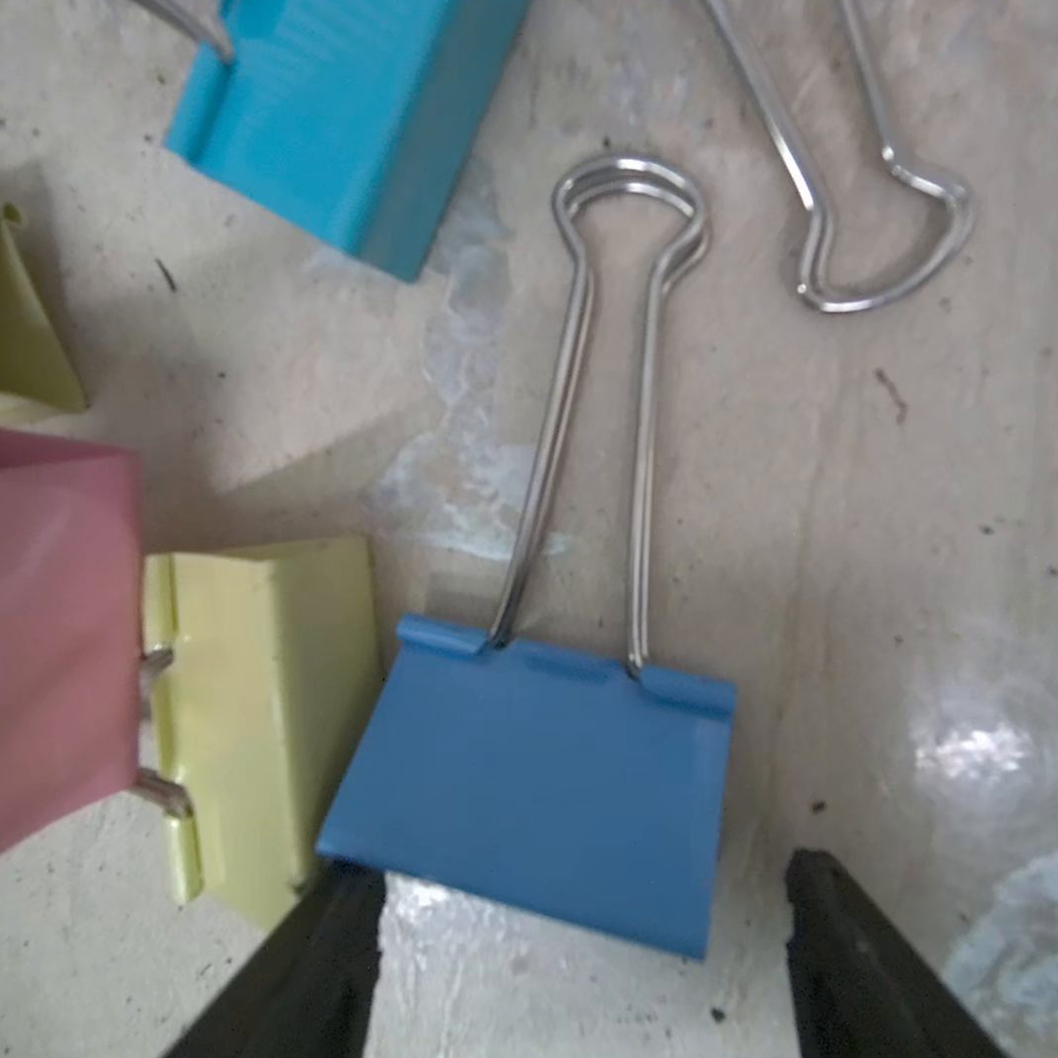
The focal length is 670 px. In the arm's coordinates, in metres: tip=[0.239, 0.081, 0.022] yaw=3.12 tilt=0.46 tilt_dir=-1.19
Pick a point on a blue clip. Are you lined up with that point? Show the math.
Blue clip: at (538, 771)
Going straight down, the gripper lands at: (603, 852)
Gap right in the picture: about -0.006 m
Gap up in the picture: about 0.018 m
Picture right, in the arm's axes = (cos(yaw), sin(yaw)) = (cos(3.12), sin(3.12)) = (-1.000, 0.022)
Picture up, in the arm's axes = (-sin(yaw), cos(yaw)) = (-0.022, -1.000)
Move = gap right * picture right + gap up * picture up = -0.006 * (-1.000, 0.022) + 0.018 * (-0.022, -1.000) = (0.006, -0.018) m
Goal = tip + move = (0.239, 0.081) + (0.006, -0.018) = (0.245, 0.063) m
Distance to move = sqrt(0.006^2 + (-0.018)^2) = 0.019 m
Lined up (within 0.02 m)? 0.019 < 0.02, so yes
